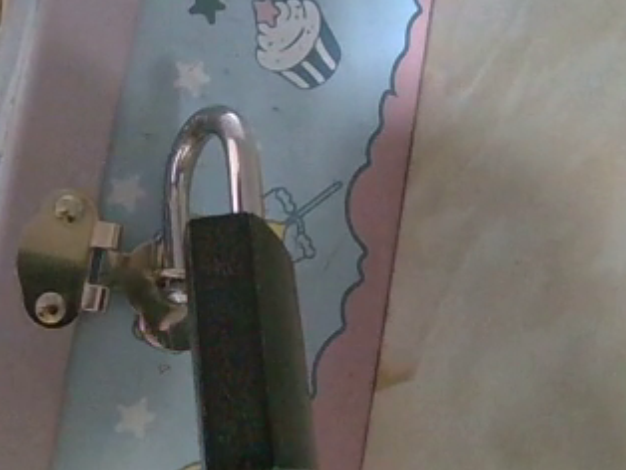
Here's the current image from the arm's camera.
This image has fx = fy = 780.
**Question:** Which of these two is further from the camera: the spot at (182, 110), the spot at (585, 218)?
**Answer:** The spot at (182, 110)

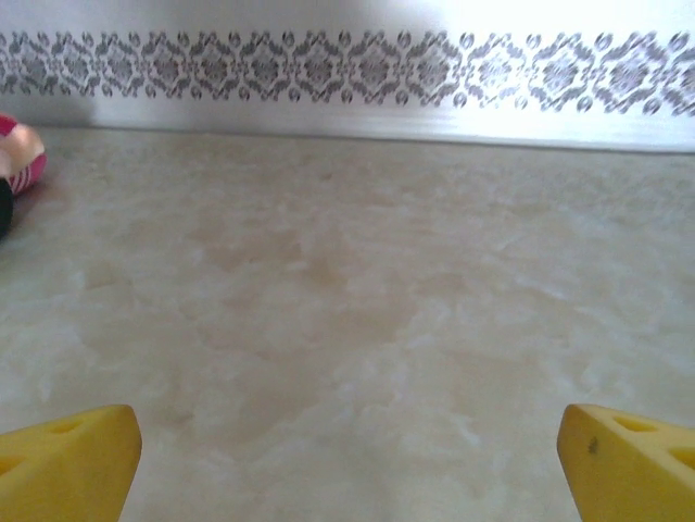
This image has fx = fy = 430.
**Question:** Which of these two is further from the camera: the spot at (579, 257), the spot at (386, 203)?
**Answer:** The spot at (386, 203)

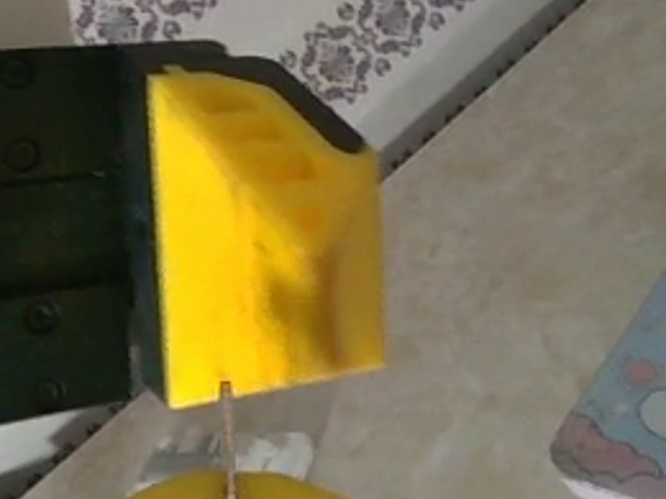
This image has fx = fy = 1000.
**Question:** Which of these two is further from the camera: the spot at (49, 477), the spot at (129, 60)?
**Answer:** The spot at (49, 477)

